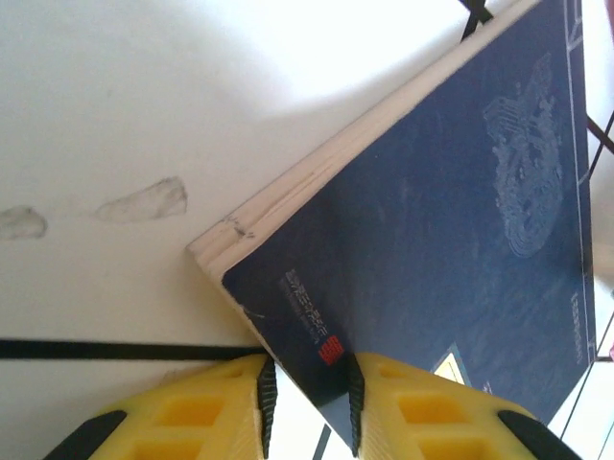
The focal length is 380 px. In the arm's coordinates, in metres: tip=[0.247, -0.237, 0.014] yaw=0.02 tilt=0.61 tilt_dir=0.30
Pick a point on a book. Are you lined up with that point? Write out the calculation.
Book: pixel (460, 241)
Spot straight below the gripper: (310, 370)
Gap right in the picture ≈ 0.049 m
Gap up in the picture ≈ 0.026 m
Picture right, in the arm's axes = (cos(yaw), sin(yaw)) = (cos(0.02), sin(0.02)) = (1.000, 0.020)
Picture up, in the arm's axes = (-sin(yaw), cos(yaw)) = (-0.020, 1.000)
Move = gap right × picture right + gap up × picture up = 0.049 × (1.000, 0.020) + 0.026 × (-0.020, 1.000) = (0.048, 0.027) m
Goal = tip + move = (0.247, -0.237) + (0.048, 0.027) = (0.295, -0.210) m
Distance to move = √(0.048² + 0.027²) = 0.055 m
Lined up (within 0.02 m)? 0.055 ≥ 0.02, so no
